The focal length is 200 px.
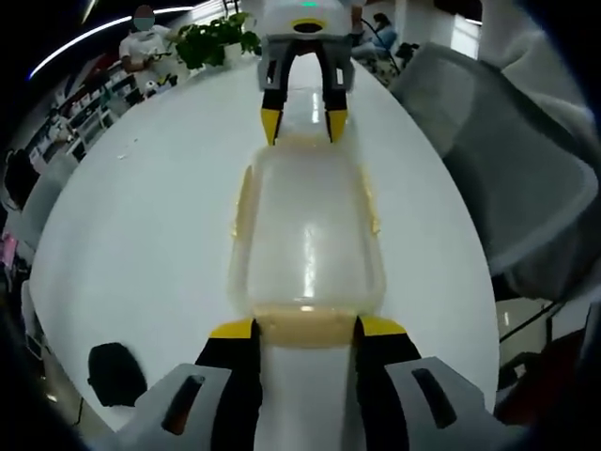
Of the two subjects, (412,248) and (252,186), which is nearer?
(412,248)

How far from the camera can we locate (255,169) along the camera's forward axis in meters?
0.20

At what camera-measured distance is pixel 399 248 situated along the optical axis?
5.97 inches

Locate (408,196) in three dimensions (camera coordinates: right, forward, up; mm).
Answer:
(104, 181, 30)

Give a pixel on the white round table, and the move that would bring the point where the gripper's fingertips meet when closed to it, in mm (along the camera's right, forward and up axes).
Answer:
(142, 215), offset (-197, 59, 64)

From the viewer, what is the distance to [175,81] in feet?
2.03

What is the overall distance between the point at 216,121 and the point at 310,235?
10.95 inches

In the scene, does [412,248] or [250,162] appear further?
[250,162]

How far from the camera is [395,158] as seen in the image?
0.21 meters

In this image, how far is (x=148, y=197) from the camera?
0.652 ft

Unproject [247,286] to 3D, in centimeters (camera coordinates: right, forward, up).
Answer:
(-4.3, 13.9, -4.4)

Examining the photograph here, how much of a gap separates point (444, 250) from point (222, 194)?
0.22 m

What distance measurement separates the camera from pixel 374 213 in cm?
16.9

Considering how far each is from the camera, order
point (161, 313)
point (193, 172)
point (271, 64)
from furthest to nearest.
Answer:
point (193, 172) > point (271, 64) > point (161, 313)

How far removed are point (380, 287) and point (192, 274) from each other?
151mm

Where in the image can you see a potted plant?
(211, 42)

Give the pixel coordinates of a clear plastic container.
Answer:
(305, 235)

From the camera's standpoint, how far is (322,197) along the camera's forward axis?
179 mm

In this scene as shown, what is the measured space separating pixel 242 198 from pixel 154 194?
138 millimetres

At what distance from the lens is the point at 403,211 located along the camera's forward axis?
0.17m

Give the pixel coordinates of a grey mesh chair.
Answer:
(507, 159)
